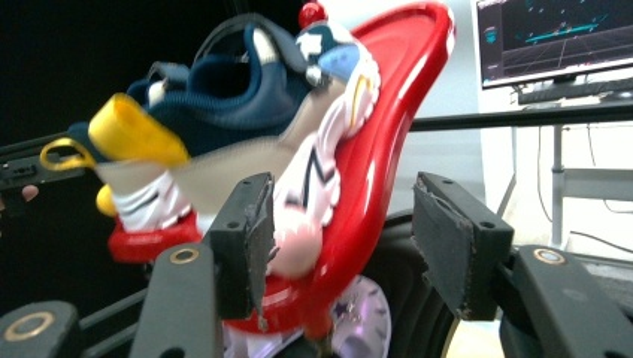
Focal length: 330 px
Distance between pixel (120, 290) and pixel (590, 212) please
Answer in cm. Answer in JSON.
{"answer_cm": 222.4}

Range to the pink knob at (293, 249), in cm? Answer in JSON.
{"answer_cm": 15.2}

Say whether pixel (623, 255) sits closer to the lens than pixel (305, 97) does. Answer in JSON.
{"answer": false}

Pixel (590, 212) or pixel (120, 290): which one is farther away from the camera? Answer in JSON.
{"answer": "pixel (590, 212)"}

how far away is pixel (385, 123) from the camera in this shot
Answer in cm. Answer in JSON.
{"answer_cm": 20.7}

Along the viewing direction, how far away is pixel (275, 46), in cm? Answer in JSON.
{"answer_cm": 20.9}

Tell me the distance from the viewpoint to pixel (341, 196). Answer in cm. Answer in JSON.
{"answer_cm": 18.9}

